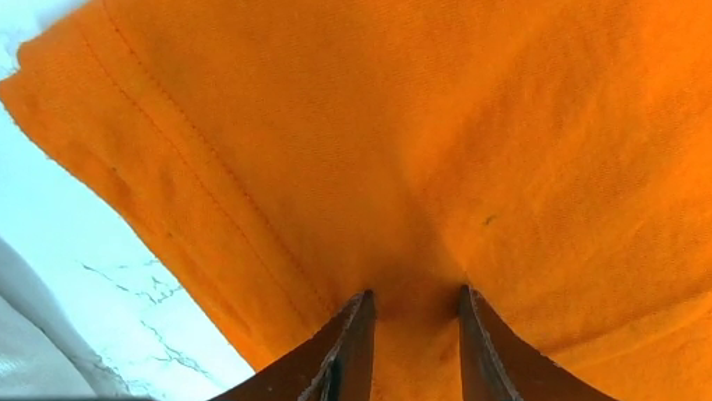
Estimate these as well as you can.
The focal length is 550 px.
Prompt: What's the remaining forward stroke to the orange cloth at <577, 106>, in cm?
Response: about 2 centimeters

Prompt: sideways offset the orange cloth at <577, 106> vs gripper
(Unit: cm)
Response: right 4 centimeters

